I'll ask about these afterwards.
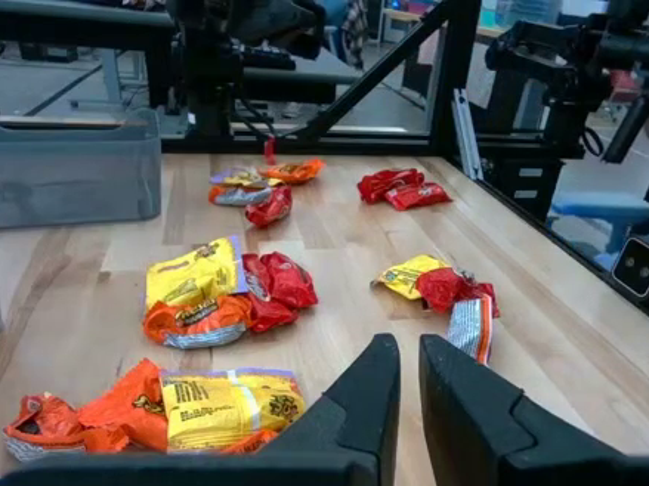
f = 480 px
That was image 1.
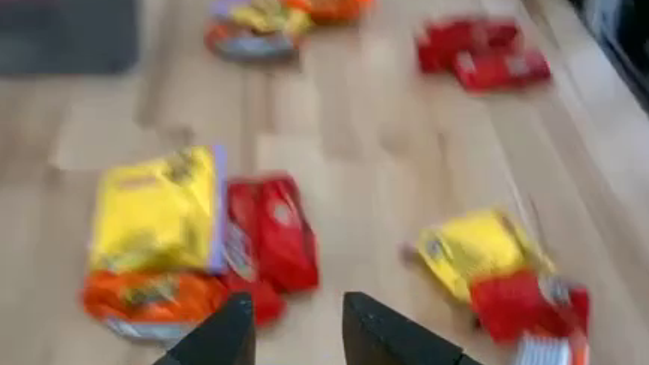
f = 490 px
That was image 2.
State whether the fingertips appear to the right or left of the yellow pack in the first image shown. Right
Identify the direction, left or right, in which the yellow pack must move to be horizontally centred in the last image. Right
